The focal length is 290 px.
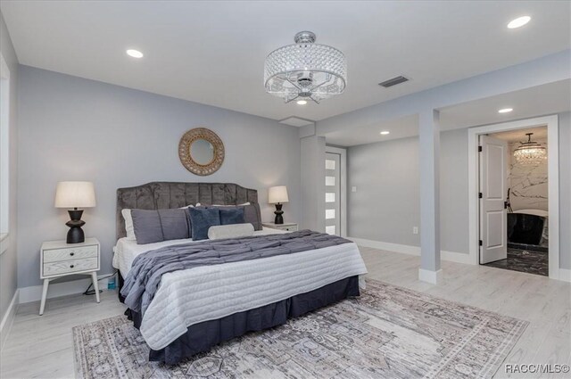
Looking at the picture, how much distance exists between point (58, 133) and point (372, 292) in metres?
3.97

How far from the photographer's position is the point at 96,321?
259 centimetres

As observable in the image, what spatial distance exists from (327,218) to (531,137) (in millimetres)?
4599

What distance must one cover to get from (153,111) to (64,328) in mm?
2612

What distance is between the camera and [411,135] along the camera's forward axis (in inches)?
211

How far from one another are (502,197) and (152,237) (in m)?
5.55

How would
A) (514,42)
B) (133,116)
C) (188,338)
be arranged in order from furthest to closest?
(133,116) → (514,42) → (188,338)

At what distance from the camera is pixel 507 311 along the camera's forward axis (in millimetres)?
2814

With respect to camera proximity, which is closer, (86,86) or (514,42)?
(514,42)

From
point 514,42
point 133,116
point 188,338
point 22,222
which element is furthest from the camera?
point 133,116

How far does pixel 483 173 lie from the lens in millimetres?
4703

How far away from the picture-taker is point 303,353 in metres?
2.09

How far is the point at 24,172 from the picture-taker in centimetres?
301

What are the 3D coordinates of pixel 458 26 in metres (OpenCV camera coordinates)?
(1.37, -1.30, 2.30)

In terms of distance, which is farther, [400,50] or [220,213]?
[220,213]

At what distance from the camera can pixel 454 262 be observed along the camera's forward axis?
4.83 metres

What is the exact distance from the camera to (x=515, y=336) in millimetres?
2318

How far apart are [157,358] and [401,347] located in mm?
1735

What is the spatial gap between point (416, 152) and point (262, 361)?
4671 millimetres

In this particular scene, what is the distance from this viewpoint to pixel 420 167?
12.4 ft

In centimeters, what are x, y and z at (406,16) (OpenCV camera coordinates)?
(91, -131, 219)

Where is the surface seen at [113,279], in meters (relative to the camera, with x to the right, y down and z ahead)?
(-2.05, 1.08, 3.46)

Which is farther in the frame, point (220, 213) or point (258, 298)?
point (220, 213)
